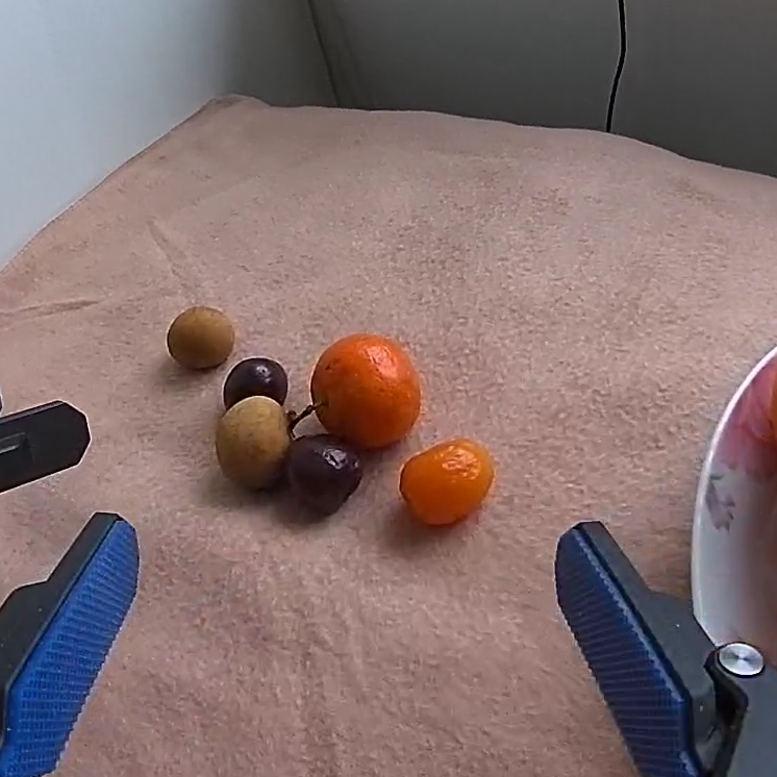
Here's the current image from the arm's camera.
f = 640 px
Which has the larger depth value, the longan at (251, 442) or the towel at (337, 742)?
the longan
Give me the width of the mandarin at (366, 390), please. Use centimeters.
~3.4 cm
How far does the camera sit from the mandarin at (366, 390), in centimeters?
~19.6 cm
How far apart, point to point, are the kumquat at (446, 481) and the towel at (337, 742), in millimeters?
~78 mm
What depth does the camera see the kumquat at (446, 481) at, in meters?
~0.177 m
